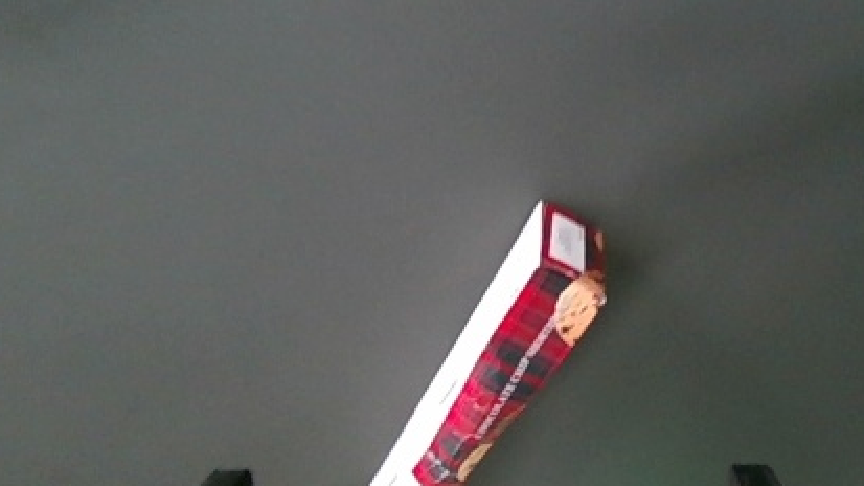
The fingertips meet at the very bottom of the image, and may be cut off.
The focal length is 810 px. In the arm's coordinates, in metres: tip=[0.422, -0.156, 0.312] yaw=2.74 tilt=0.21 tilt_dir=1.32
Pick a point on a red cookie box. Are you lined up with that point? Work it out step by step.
Red cookie box: pixel (490, 399)
Going straight down, the gripper lands at: (501, 100)
Error right in the image: about -0.010 m
Error up in the image: about -0.136 m
Image right, in the arm's axes = (cos(yaw), sin(yaw)) = (cos(2.74), sin(2.74)) = (-0.920, 0.391)
Image up, in the arm's axes = (-sin(yaw), cos(yaw)) = (-0.391, -0.920)
Move = error right * image right + error up * image up = -0.010 * (-0.920, 0.391) + (-0.136) * (-0.391, -0.920) = (0.062, 0.121) m
New position = tip + move = (0.422, -0.156) + (0.062, 0.121) = (0.484, -0.035) m
Length of the move = sqrt(0.062^2 + 0.121^2) = 0.136 m
Lined up (within 0.02 m)? 0.136 >= 0.02, so no
